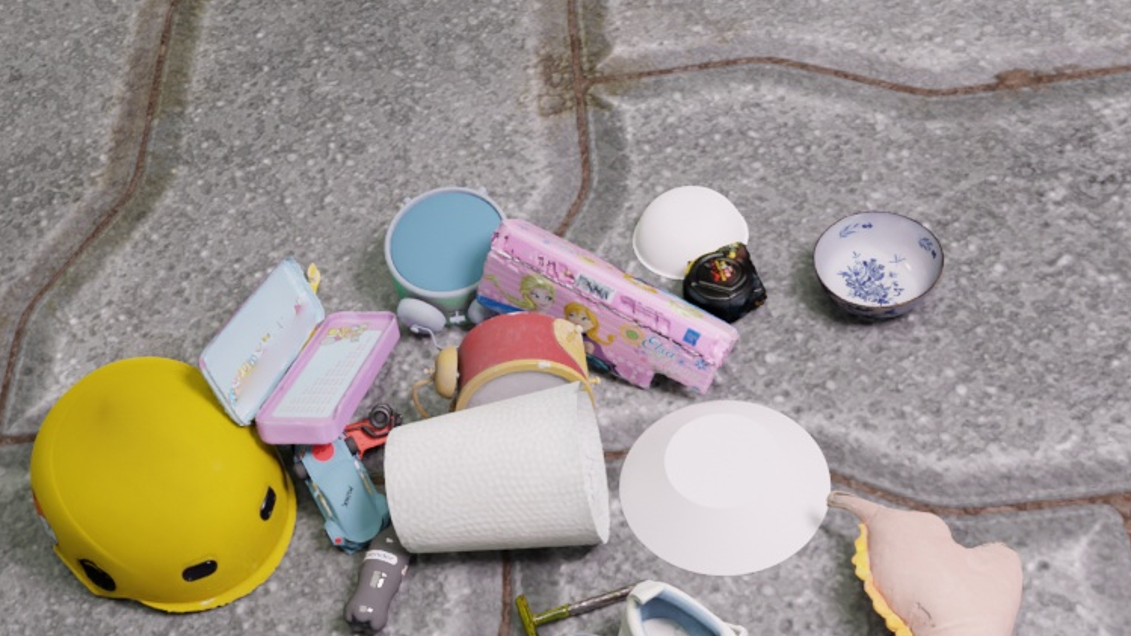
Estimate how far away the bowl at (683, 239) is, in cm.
132.0
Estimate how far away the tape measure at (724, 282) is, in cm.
126.7
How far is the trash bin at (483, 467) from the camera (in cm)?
112.9
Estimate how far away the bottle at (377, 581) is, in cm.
114.1
